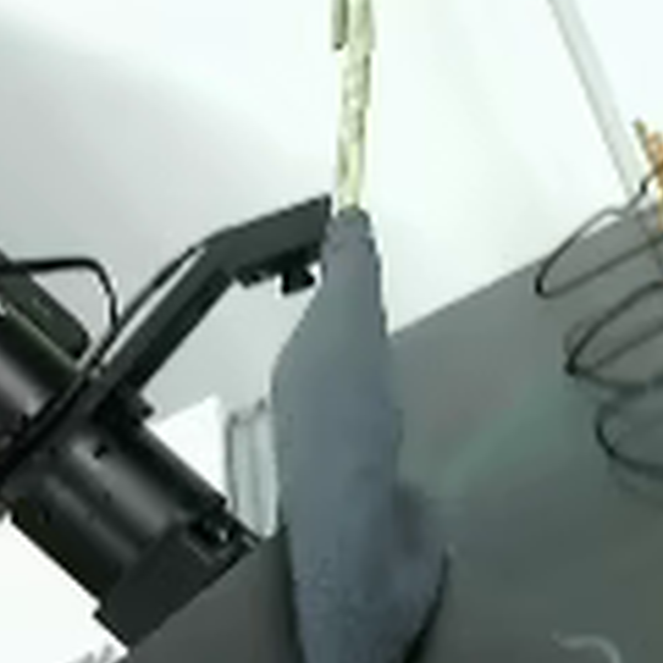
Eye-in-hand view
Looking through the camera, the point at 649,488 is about 0.80 m away.
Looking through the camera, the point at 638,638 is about 0.67 m away.
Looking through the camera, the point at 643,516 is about 0.77 m away.
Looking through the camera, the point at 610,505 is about 0.80 m away.
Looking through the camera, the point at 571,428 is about 0.91 m away.
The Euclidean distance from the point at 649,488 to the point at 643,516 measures 0.03 m.
